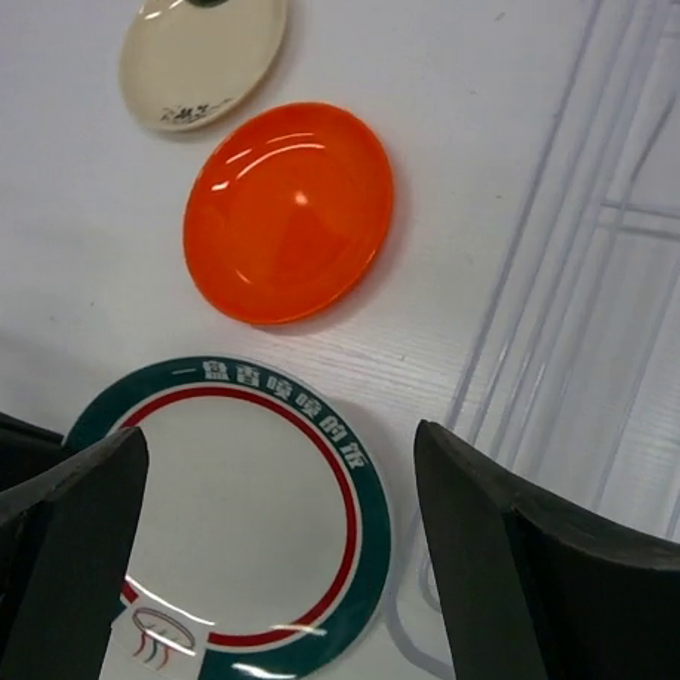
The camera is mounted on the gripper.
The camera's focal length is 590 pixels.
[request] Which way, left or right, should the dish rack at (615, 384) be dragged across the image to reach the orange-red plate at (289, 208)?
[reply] Left
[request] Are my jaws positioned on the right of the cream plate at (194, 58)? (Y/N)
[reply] Y
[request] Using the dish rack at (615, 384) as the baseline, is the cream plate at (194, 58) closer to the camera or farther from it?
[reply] Farther
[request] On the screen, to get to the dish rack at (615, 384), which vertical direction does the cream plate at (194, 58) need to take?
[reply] Down
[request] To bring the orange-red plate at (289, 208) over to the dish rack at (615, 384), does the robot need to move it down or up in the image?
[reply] Down
